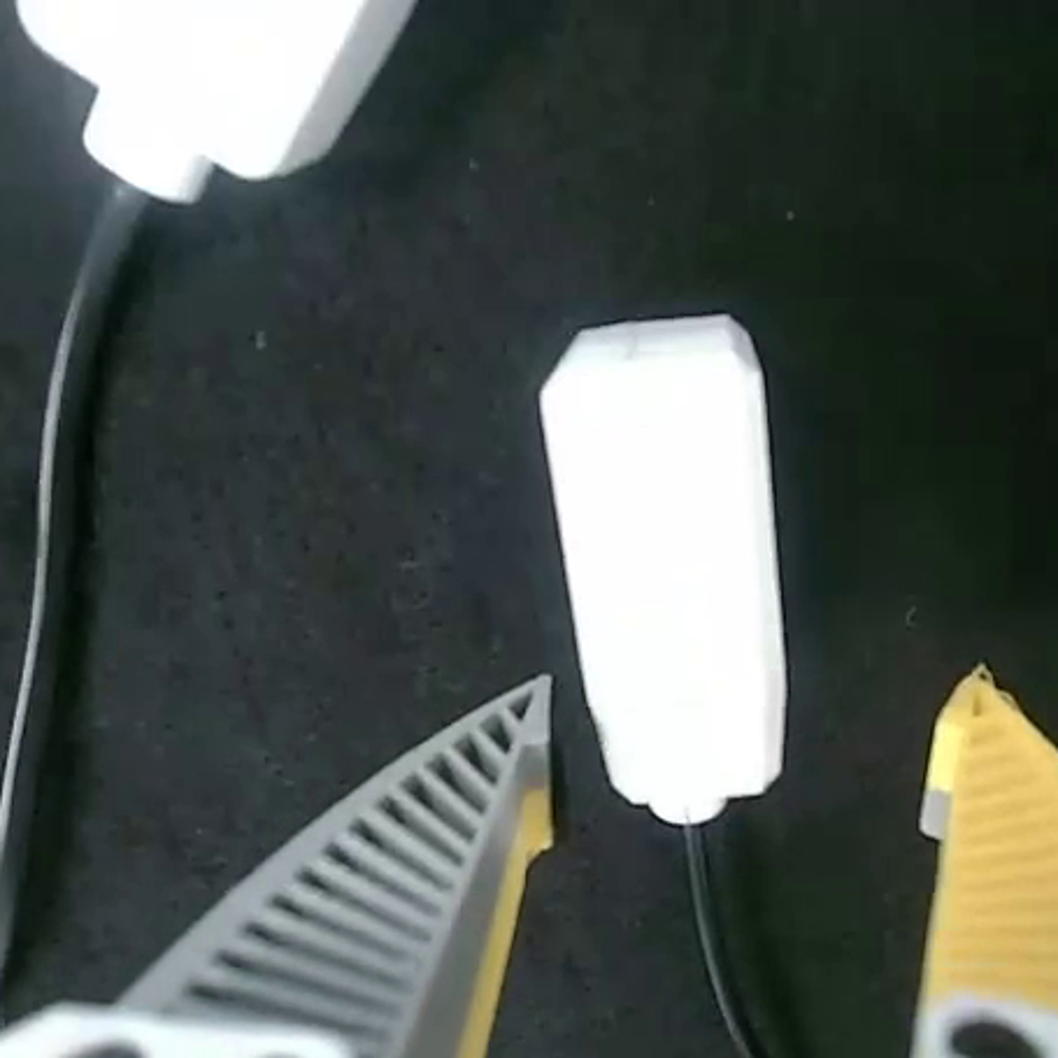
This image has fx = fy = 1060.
I'm about to grab the white oblong plastic block. How wide is it, in centimeters? No need to be exact. Reply in plain English. -> The white oblong plastic block has a width of 2 centimeters.
So how long's the white oblong plastic block, in centimeters? No need to be exact. Reply in plain English. -> The estimate for the length of the white oblong plastic block is 5 centimeters.
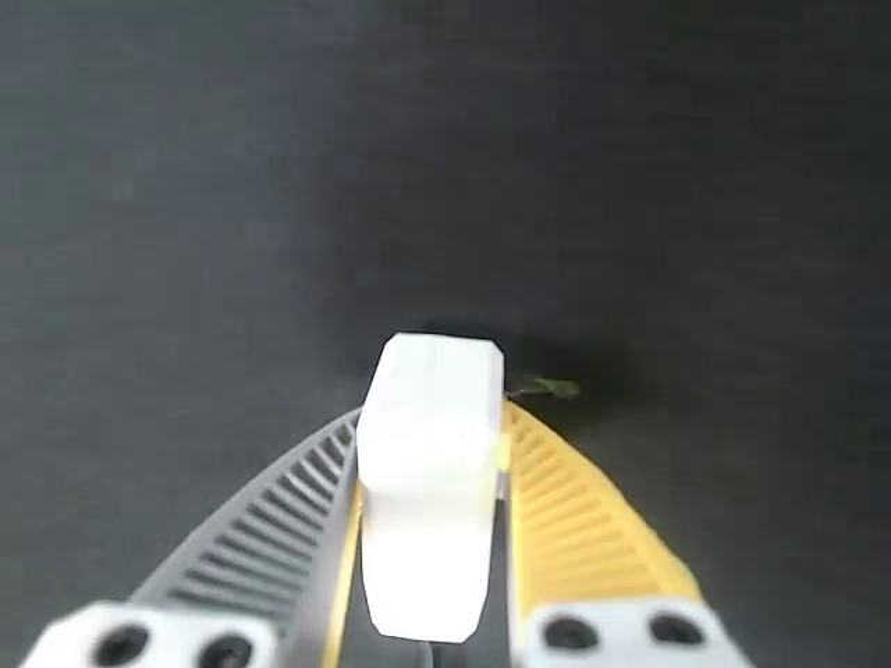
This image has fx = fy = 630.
I'm about to grab the white plastic connector block. How wide is it, in centimeters? No need to be exact. Reply in plain English. -> The white plastic connector block has a width of 2 centimeters.
So how long's the white plastic connector block, in centimeters? No need to be exact. Reply in plain English. -> The estimate for the length of the white plastic connector block is 6 centimeters.
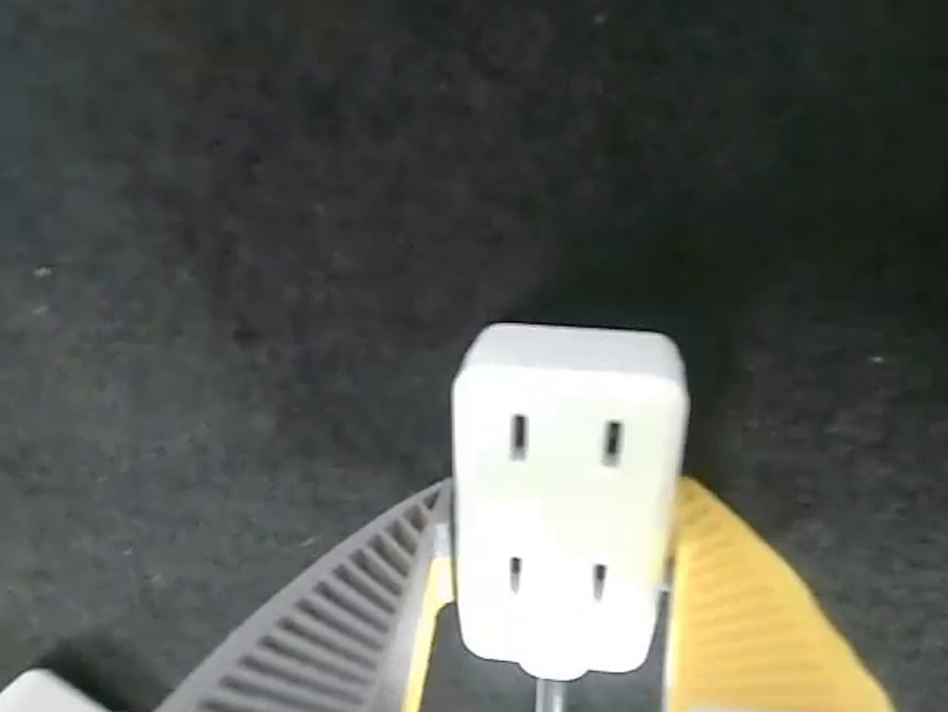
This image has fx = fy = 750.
I'm about to grab the white outlet block. How wide is it, in centimeters? No need to be exact. Reply in plain English. -> The white outlet block has a width of 3 centimeters.
